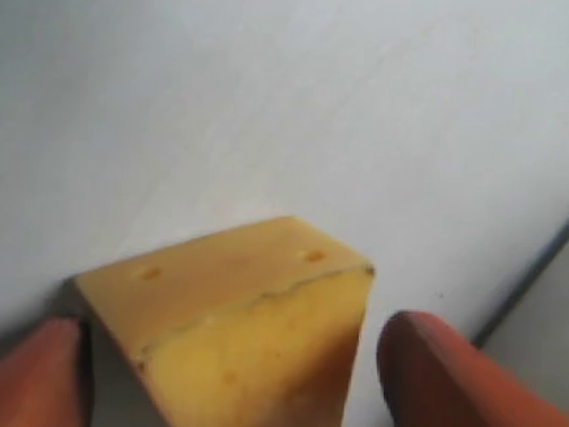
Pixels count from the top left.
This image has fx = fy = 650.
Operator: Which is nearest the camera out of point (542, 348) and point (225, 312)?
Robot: Closer: point (225, 312)
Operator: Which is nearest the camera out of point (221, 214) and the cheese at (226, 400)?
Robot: Closer: the cheese at (226, 400)
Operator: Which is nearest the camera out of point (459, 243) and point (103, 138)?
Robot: Closer: point (103, 138)
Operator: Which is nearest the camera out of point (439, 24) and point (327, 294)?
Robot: Closer: point (327, 294)
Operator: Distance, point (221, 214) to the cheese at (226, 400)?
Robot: About 44 millimetres.
